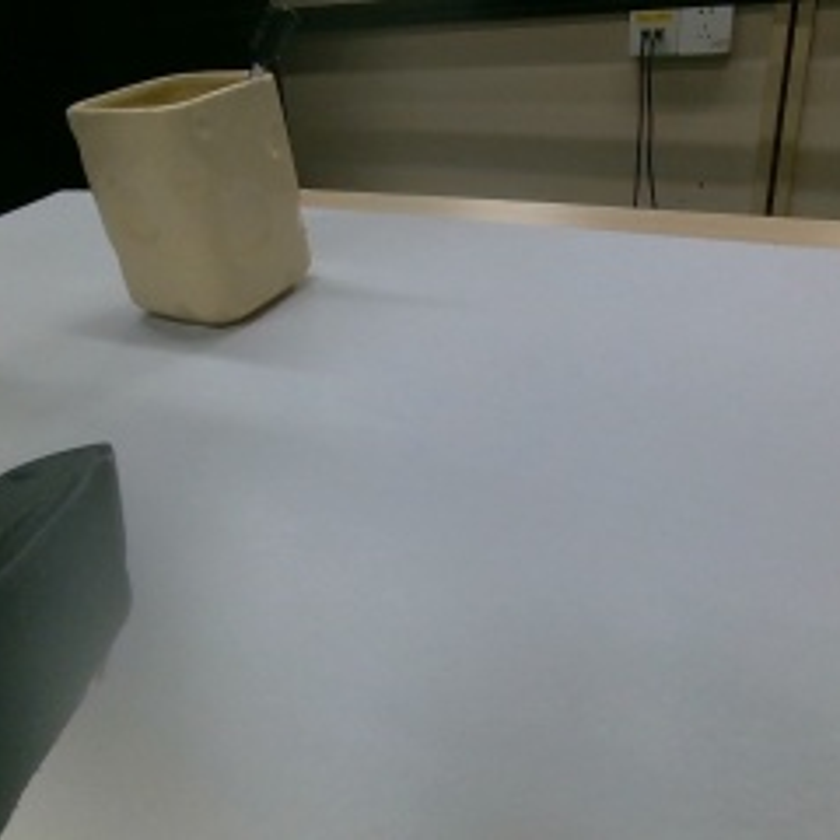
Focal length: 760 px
how wide the cream square cup near (x=183, y=134) is? No need to be exact.

9 centimeters.

I want to know how far the cream square cup near (x=183, y=134) is from the camera. No need to be exact.

33 centimeters.

